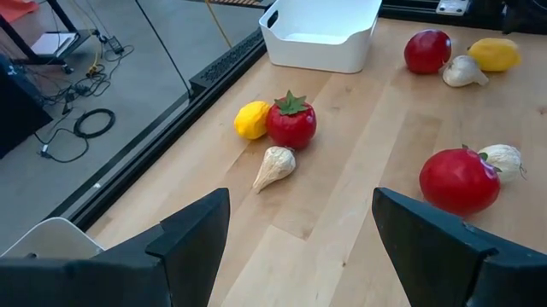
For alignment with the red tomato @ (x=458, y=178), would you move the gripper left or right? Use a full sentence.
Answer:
Relative to the gripper, the red tomato @ (x=458, y=178) is on the right.
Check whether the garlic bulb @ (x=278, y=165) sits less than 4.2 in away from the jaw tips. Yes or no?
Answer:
no
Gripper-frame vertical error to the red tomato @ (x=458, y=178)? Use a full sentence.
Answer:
For the arm to point straight at the red tomato @ (x=458, y=178), its up/down shift in the gripper's frame is 2.2 in down.
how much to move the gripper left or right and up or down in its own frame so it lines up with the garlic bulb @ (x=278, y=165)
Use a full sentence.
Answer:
Aligning the claw with the garlic bulb @ (x=278, y=165) in the gripper frame takes 0.3 in to the left and 2.8 in down.
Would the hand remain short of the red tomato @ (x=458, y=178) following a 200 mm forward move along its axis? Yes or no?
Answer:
no
